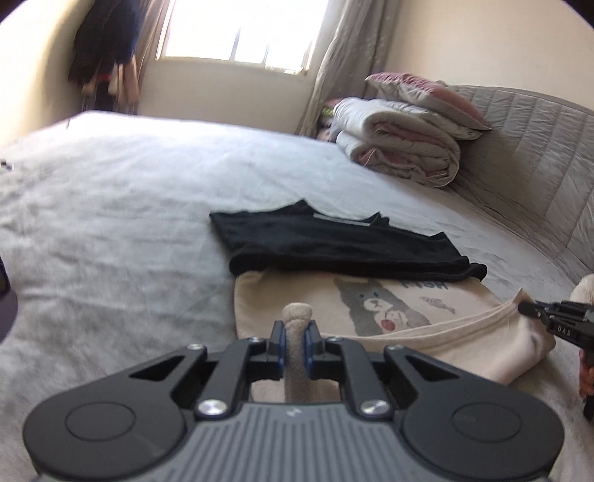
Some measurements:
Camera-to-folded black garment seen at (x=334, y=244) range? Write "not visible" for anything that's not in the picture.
34.0cm
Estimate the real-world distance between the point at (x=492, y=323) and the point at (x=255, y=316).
26.3cm
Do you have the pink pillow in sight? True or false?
true
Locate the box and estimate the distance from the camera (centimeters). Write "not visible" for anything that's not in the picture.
not visible
